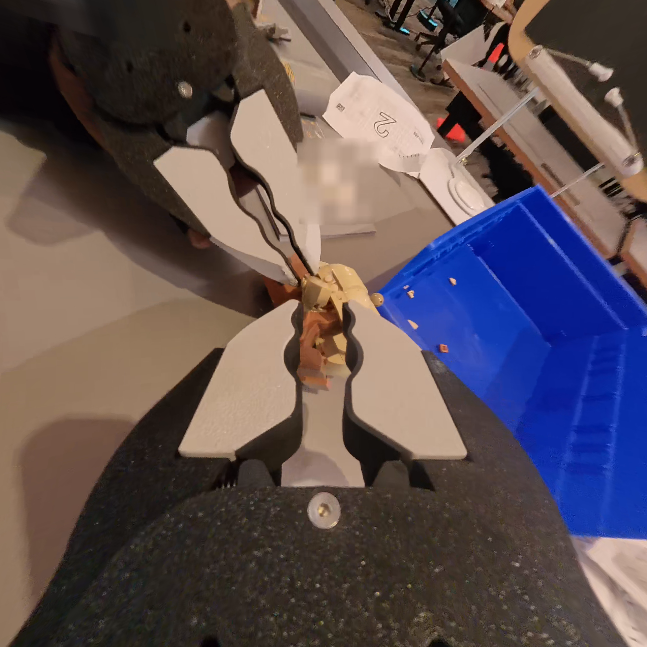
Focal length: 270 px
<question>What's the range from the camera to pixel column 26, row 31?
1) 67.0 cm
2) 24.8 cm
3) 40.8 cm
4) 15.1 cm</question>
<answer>4)</answer>
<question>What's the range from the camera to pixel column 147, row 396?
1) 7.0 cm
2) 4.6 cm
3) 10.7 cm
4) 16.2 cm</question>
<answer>4)</answer>
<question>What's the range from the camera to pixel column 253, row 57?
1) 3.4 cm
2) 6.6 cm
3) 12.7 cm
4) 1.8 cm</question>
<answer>3)</answer>
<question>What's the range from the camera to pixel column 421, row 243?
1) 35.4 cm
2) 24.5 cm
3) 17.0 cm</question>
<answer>1)</answer>
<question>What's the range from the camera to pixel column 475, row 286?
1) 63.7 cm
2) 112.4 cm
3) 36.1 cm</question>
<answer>3)</answer>
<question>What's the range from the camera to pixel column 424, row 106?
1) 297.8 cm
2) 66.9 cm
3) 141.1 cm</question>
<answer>1)</answer>
